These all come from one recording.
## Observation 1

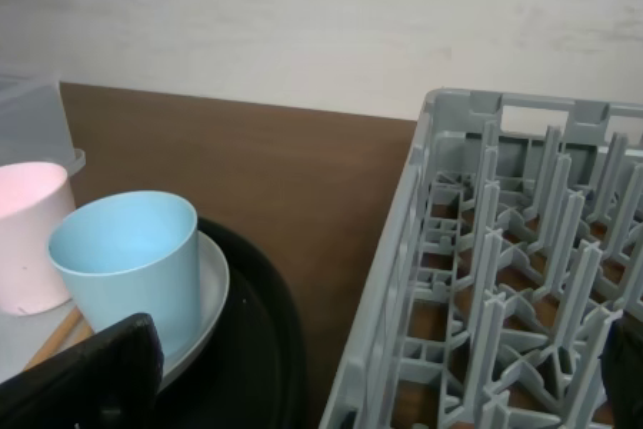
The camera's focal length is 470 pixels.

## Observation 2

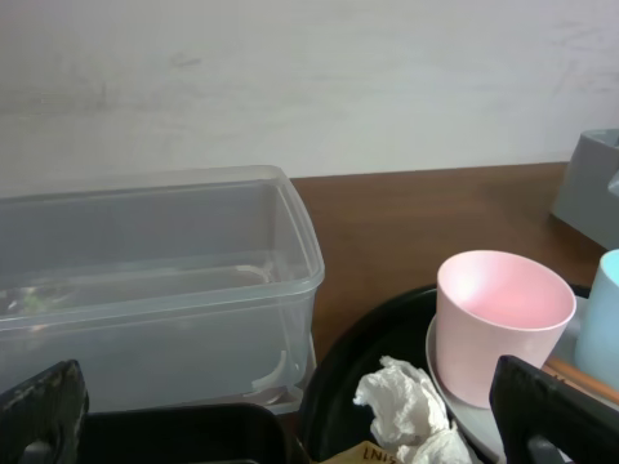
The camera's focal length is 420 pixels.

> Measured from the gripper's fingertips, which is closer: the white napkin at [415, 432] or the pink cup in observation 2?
the white napkin
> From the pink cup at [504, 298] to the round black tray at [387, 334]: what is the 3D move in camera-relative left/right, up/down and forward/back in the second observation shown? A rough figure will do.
7 centimeters to the left, then 4 centimeters down, then 5 centimeters forward
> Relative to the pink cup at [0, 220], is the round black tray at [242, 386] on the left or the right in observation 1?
right
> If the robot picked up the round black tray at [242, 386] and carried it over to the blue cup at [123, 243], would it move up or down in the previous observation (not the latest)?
up
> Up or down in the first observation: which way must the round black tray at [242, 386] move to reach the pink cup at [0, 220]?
up
